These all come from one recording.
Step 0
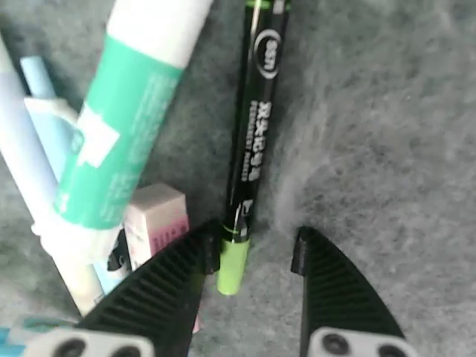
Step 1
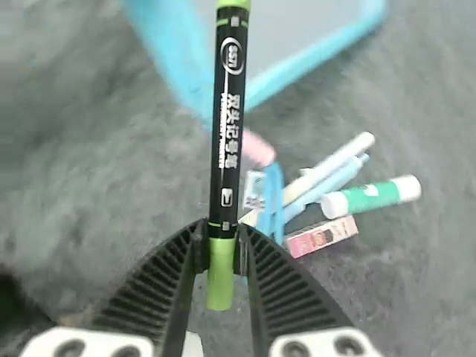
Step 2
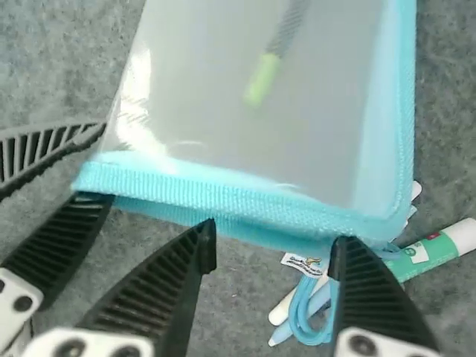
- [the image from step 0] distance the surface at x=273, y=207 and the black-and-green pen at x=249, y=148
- It comes to 2.7 cm.
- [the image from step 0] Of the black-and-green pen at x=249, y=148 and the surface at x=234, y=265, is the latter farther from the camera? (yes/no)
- yes
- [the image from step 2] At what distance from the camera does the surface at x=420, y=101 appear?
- The surface at x=420, y=101 sits about 23.7 cm away.
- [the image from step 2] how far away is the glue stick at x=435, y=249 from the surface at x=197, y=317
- About 17.8 cm.
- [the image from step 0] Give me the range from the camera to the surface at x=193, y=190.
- Depth: 11.9 cm.
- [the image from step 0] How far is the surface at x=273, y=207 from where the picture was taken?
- The surface at x=273, y=207 sits about 12.0 cm away.
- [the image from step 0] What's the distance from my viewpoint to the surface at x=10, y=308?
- 14.6 cm from the camera.
